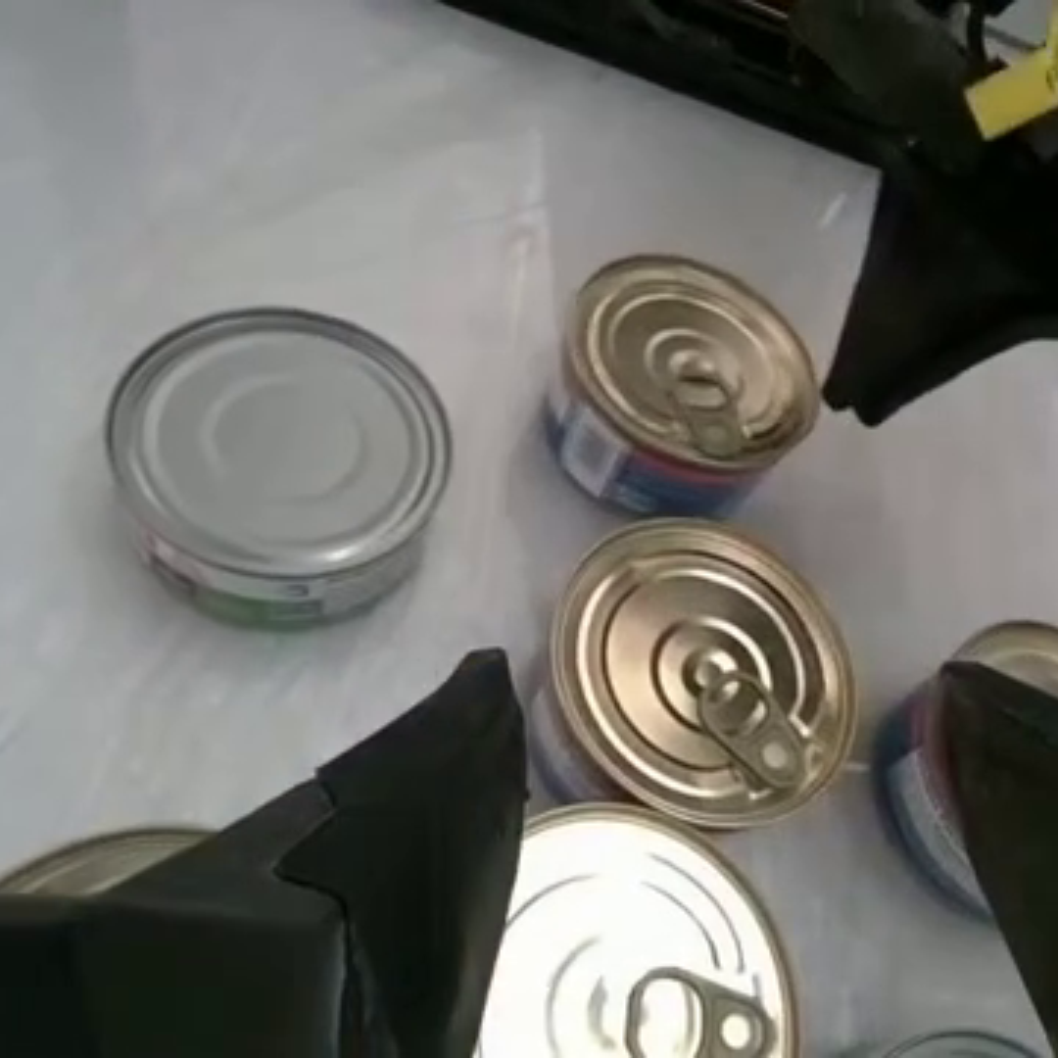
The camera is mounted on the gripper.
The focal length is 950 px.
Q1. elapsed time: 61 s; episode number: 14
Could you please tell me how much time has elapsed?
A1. The elapsed time is 61 seconds.

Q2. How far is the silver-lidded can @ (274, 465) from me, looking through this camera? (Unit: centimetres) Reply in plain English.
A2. Around 24.6 cm.

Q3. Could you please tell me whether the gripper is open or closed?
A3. It is open.

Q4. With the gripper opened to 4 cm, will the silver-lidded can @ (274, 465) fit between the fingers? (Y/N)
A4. N

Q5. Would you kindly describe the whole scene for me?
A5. Several short, round metal cans stand on a pale, slightly shiny surface, some with gold-toned lids and pull tabs and one with a plain silver-grey top. Dark gripper fingers reach in from the lower edge, partly covering some of the cans. More dark equipment and a small yellow piece can be seen in the upper right corner.

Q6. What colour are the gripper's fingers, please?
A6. Black.

